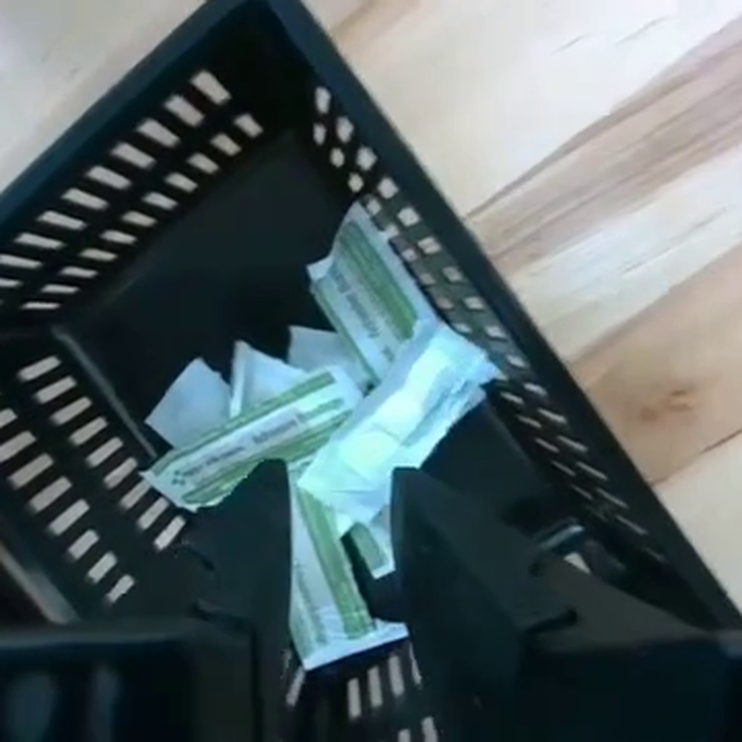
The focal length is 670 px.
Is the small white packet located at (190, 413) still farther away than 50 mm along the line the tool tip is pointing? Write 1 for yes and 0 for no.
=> 1
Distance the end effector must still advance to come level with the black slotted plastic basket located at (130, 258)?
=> around 7.7 cm
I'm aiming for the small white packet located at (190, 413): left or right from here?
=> left
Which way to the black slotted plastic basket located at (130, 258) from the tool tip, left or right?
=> left
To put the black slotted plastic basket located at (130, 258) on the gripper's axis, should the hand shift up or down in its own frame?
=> up
